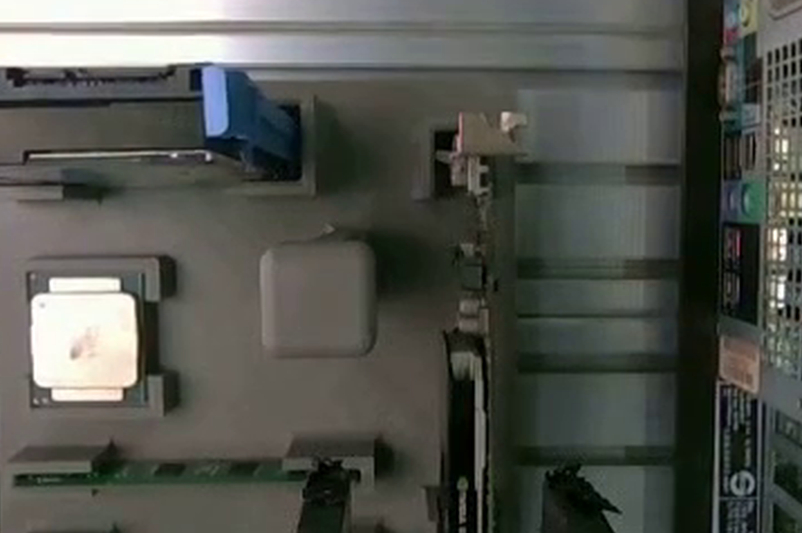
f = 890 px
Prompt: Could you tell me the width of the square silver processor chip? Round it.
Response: about 0.04 m

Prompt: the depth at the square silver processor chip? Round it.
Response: about 0.35 m

